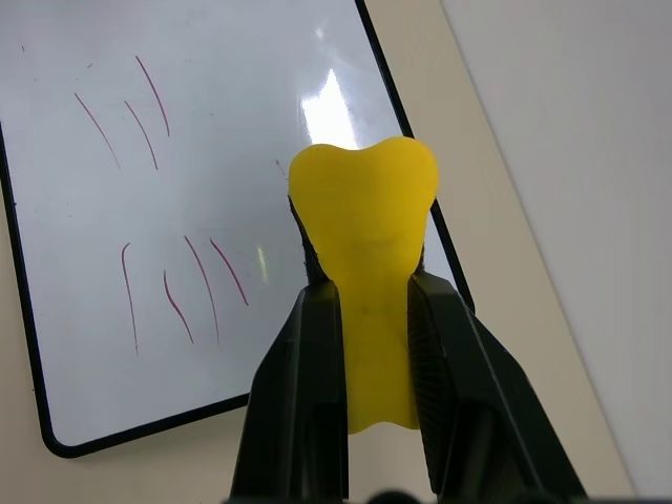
Relative to the camera, the eraser at pixel <363, 214> is deeper than the spot at pixel <320, 347> by 2.2 centimeters.
Relative to the camera, the spot at pixel <161, 426> is deeper than the spot at pixel <449, 390> by 13.4 centimeters.
Relative to the camera, the drawings at pixel <172, 301> is deeper than the spot at pixel <345, 282> by 10.7 centimeters.
Along the camera's viewing axis, the spot at pixel <222, 264> is 20.7 centimeters out.
In this image, the depth of the spot at pixel <171, 395> is roughly 19.7 centimeters.
The depth of the spot at pixel <102, 442> is 19.2 centimeters.
Taking depth into account, the spot at pixel <320, 347> and the eraser at pixel <363, 214> are 3.4 centimeters apart.
